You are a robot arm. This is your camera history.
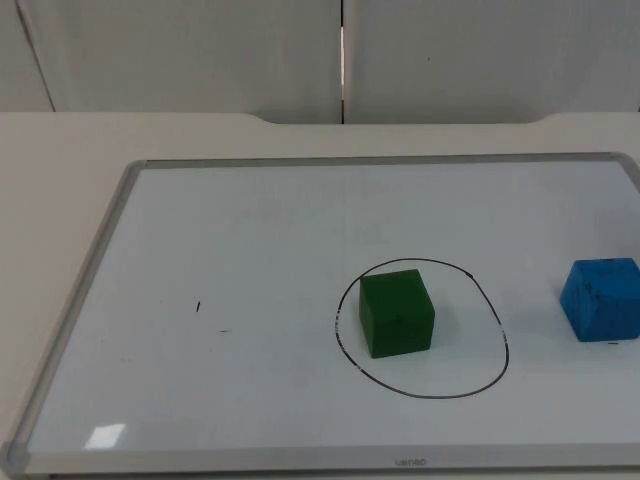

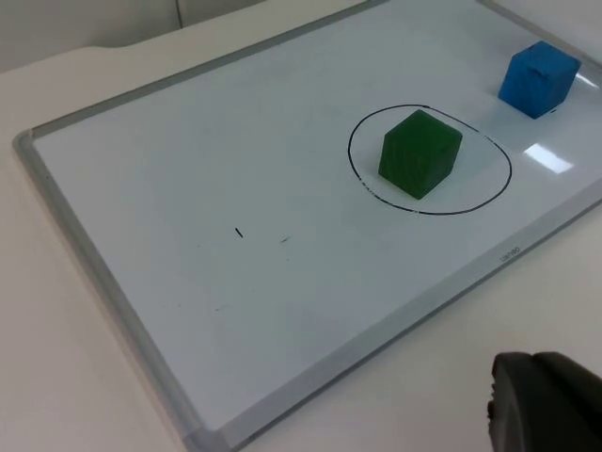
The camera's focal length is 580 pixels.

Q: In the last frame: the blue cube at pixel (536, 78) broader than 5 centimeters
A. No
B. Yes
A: B. Yes
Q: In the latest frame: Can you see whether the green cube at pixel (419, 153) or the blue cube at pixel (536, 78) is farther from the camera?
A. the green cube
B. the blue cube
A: B. the blue cube
